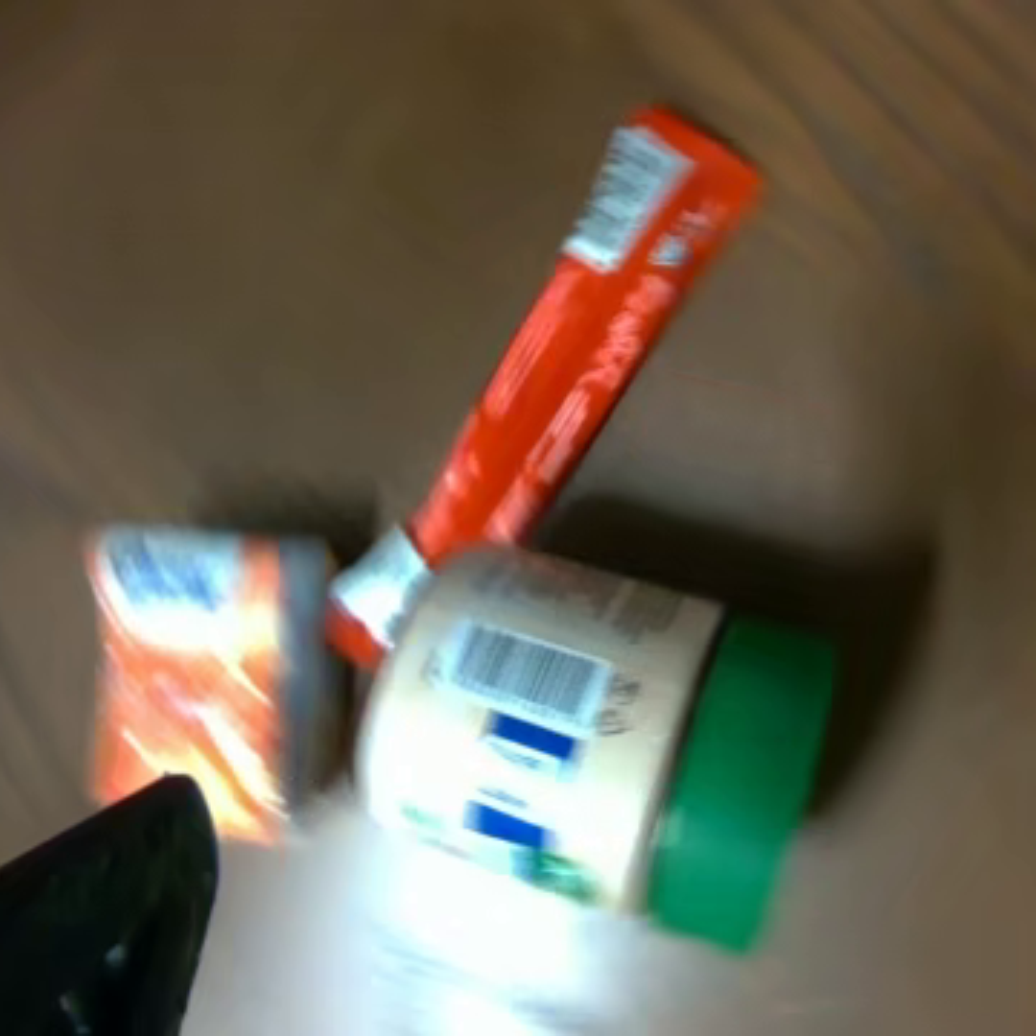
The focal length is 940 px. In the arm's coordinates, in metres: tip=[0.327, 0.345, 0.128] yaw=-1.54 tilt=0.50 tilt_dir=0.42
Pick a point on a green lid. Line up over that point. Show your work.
Green lid: at (766, 694)
Where the gripper would land: (725, 721)
Offset right in the image ≈ 0.007 m
Offset up in the image ≈ 0.005 m
Image right, in the arm's axes = (cos(yaw), sin(yaw)) = (cos(-1.54), sin(-1.54)) = (0.031, -1.000)
Image up, in the arm's axes = (-sin(yaw), cos(yaw)) = (1.000, 0.031)
Move = offset right × image right + offset up × image up = 0.007 × (0.031, -1.000) + 0.005 × (1.000, 0.031) = (0.005, -0.007) m
Target = tip + move = (0.327, 0.345) + (0.005, -0.007) = (0.332, 0.338) m
Distance to move = √(0.005² + (-0.007)²) = 0.009 m
Lined up to begin with (within 0.02 m)? 0.009 < 0.02, so yes
